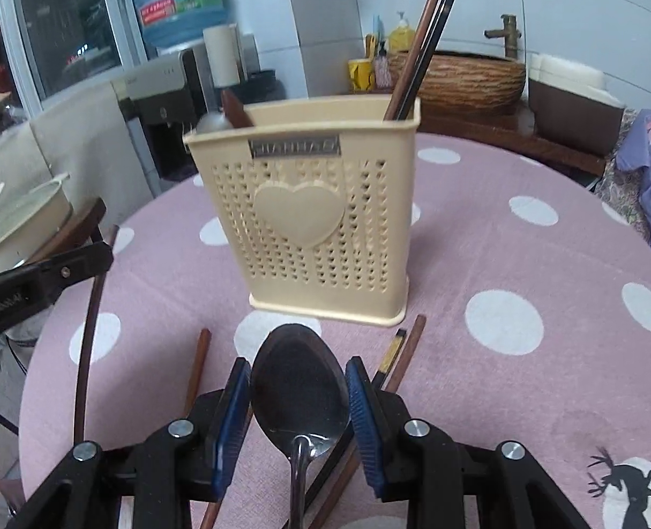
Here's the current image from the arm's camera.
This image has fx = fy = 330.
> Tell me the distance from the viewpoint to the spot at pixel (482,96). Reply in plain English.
The z-distance from the camera to the spot at pixel (482,96) is 63.0 centimeters.
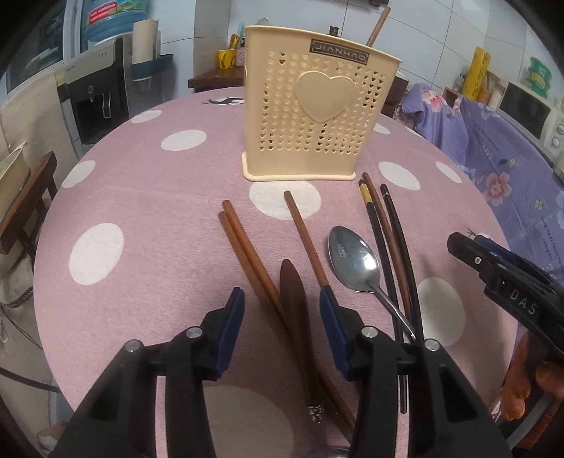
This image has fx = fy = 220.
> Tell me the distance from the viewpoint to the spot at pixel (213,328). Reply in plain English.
The z-distance from the camera to the spot at pixel (213,328) is 8.1 centimeters.
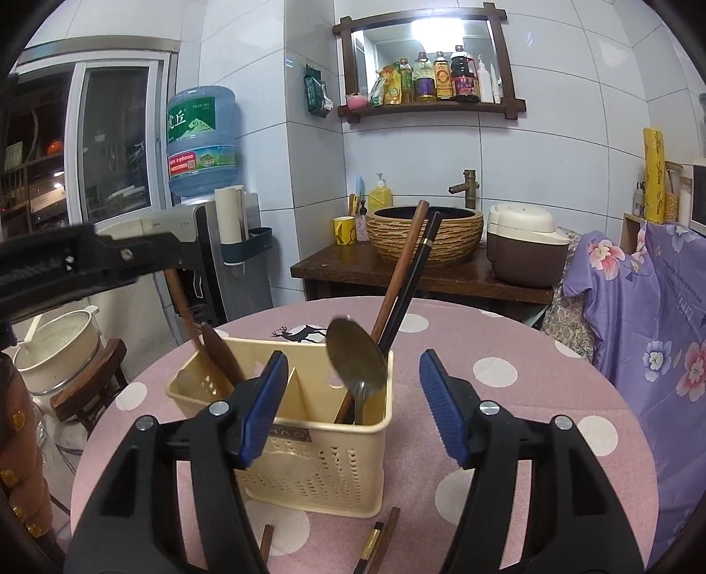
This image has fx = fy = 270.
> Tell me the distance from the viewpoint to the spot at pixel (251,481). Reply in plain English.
The z-distance from the camera to the spot at pixel (251,481) is 17.4 centimeters.
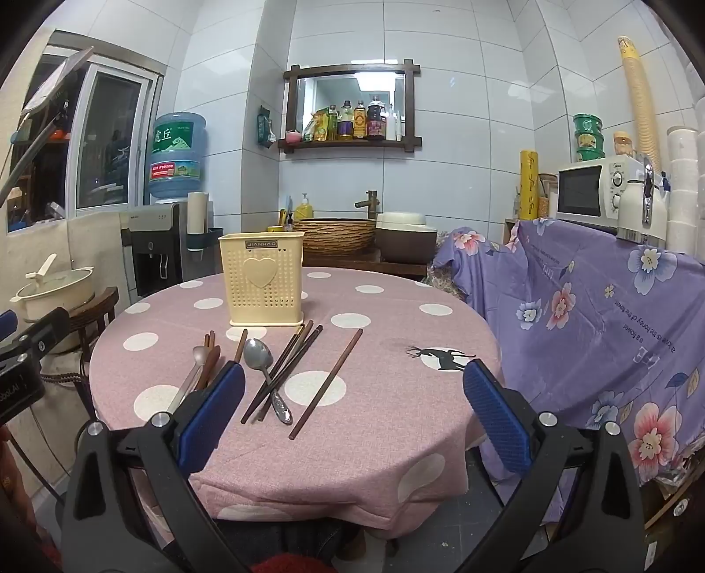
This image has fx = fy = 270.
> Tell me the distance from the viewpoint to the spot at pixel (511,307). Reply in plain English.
The z-distance from the camera to the spot at pixel (511,307) is 90.5 centimeters.
